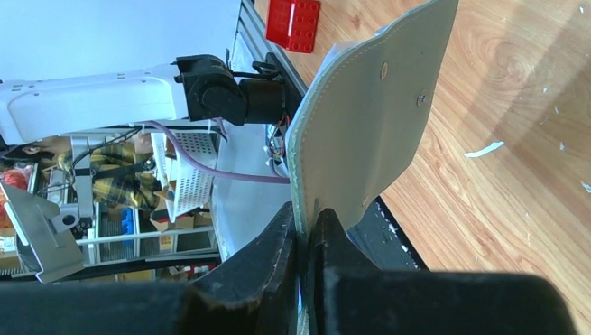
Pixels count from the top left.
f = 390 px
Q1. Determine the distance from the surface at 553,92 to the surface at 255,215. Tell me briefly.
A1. It's about 57.7 centimeters.

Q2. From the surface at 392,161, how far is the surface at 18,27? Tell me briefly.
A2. approx 73.4 centimeters

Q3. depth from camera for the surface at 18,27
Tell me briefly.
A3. That's 67.4 centimeters.

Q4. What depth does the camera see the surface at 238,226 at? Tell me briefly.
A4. Approximately 84.4 centimeters.

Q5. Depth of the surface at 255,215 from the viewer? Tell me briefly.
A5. I'd estimate 72.7 centimeters.

